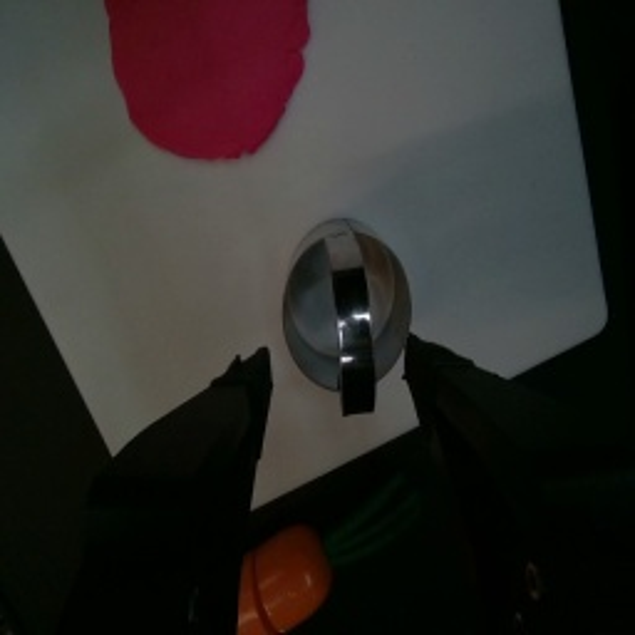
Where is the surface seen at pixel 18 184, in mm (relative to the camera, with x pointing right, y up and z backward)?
(-129, 43, -166)

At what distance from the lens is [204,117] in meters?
0.166

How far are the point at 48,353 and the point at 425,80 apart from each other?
19.9 centimetres

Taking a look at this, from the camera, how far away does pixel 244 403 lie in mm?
109

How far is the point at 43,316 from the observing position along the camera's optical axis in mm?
180

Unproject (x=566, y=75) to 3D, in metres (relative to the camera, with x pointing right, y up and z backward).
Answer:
(0.112, 0.082, -0.173)

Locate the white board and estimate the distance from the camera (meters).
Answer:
[472, 150], 0.177 meters

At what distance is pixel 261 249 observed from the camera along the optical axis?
0.593 feet

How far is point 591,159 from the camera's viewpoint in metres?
0.183

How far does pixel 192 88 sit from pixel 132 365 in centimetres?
10.1

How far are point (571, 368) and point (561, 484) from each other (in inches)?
6.54

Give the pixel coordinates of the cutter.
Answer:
(313, 311)

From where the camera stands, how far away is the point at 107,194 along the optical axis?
0.170 m

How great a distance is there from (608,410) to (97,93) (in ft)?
0.931

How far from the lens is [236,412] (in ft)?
0.334

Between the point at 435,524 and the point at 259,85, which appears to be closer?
the point at 259,85

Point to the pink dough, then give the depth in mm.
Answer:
(212, 75), 162 mm

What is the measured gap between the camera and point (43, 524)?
0.207 metres
